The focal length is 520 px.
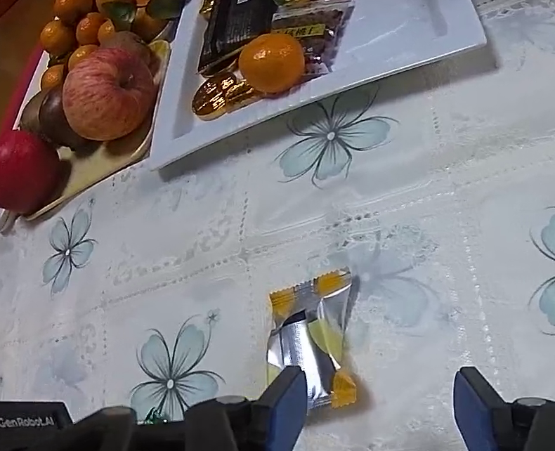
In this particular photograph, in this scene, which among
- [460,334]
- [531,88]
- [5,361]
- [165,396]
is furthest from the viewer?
[5,361]

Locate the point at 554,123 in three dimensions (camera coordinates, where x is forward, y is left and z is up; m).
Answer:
(0.245, -0.143, 0.056)

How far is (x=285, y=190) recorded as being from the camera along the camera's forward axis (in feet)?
1.049

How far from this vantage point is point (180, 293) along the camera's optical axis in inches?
13.01

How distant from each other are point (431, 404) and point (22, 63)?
2043 millimetres

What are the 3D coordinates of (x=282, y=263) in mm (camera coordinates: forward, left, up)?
(297, -2, -22)

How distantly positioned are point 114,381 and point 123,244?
0.339ft

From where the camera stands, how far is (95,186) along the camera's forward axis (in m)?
0.434

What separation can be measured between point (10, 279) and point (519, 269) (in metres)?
0.452

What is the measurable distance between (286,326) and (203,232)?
0.352 ft

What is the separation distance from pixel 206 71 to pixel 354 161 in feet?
0.568

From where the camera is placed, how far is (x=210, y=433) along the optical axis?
0.275 feet

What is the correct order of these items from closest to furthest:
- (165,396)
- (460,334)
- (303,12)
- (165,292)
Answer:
(460,334)
(165,396)
(165,292)
(303,12)

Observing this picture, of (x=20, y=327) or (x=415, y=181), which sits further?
(x=20, y=327)

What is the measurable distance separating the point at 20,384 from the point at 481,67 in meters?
0.422

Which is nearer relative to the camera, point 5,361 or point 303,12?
point 303,12

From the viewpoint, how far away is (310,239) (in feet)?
0.963

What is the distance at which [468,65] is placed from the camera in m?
0.291

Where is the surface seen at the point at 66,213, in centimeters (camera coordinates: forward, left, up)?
(44.6, 19.1, 1.2)

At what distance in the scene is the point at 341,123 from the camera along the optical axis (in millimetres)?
320

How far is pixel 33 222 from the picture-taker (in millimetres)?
481

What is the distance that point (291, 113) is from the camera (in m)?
0.349
